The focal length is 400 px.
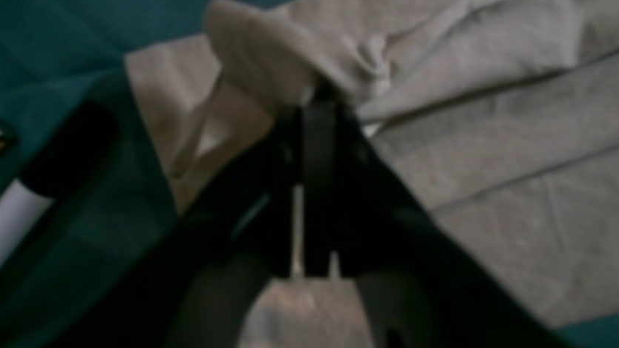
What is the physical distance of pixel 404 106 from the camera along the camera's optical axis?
0.16m

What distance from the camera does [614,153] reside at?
0.18 m

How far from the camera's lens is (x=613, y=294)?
0.18 m

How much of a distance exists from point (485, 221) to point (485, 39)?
7.8 centimetres

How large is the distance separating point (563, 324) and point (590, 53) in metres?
0.12

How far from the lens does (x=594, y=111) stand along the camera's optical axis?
175 mm

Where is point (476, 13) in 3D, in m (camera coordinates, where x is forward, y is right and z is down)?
(0.162, 0.068, -0.065)

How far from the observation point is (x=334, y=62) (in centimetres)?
11.6

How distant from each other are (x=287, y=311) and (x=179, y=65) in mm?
115

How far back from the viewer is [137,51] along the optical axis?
17.0cm

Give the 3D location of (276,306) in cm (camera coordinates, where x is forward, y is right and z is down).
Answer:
(17.8, -1.4, 5.8)

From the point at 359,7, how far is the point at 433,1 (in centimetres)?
3.2

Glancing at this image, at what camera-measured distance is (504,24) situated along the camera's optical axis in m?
0.16

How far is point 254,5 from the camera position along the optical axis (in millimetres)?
170

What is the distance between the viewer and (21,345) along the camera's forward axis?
179mm

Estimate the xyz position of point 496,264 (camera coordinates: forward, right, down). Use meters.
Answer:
(0.180, 0.084, 0.041)

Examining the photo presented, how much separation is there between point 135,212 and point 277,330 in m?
0.08

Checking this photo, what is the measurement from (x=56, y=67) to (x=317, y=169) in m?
0.14
